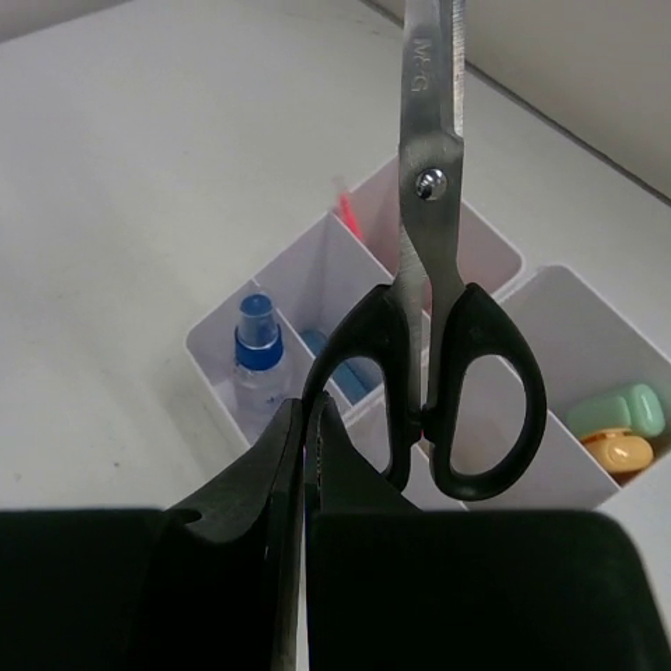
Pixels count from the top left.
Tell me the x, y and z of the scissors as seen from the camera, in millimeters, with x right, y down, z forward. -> (34, -2, 131)
